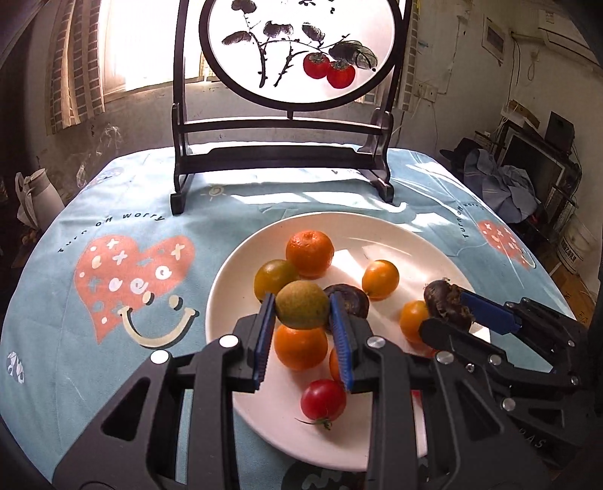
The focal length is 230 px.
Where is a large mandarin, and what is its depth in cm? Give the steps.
Location: (309, 253)
Edge pixels: (296, 233), (325, 271)
Apparent size = sqrt((325 - 296)^2 + (271 - 233)^2) = 48 px
True size: about 4.5 cm
Distance from the camera = focal length * true size / apparent size = 230 * 4.5 / 48 = 21.6 cm
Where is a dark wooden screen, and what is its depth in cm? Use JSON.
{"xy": [278, 158], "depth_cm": 36.4}
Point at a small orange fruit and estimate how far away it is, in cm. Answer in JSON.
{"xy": [380, 279], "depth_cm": 20.0}
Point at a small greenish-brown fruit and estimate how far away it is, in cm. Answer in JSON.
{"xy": [302, 304], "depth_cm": 11.1}
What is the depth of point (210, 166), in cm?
33.5
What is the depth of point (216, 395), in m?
0.051
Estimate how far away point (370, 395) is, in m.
0.142
